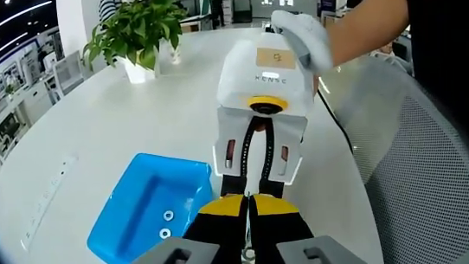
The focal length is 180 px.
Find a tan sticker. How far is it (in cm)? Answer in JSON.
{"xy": [269, 57], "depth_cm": 11.1}
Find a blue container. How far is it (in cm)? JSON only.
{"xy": [157, 184], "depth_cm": 24.6}
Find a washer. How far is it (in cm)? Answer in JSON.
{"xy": [165, 233], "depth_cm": 17.9}
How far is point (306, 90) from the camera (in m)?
0.115
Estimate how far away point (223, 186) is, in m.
0.159
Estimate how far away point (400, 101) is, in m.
0.236
